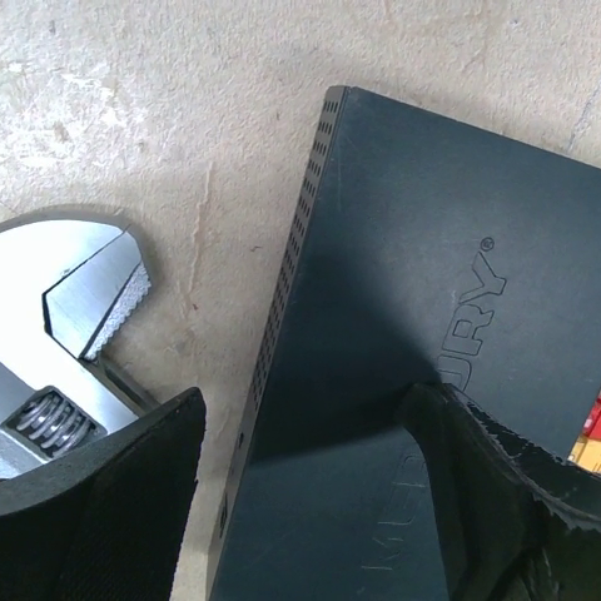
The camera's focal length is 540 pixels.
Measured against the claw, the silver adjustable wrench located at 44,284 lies left.
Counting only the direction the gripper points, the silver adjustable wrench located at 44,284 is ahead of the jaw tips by 9 mm.
